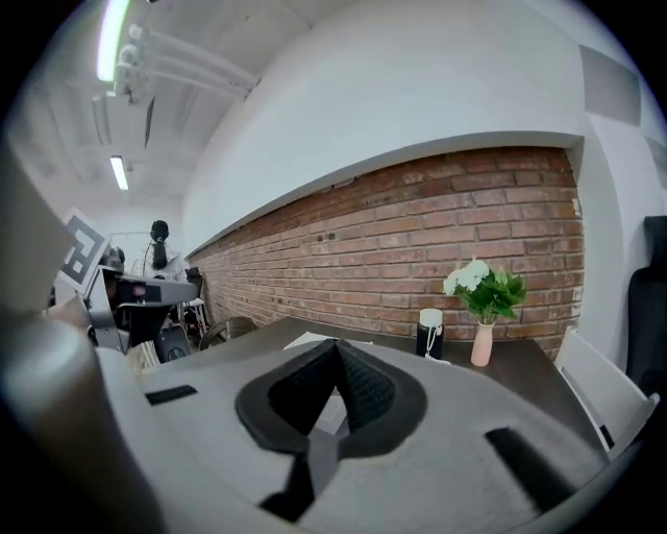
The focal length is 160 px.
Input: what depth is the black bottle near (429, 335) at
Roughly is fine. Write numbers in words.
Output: Thirty-eight centimetres.
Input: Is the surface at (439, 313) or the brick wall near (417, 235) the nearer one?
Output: The surface at (439, 313).
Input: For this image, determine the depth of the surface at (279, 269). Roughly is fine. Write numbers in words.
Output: Ninety-seven centimetres.
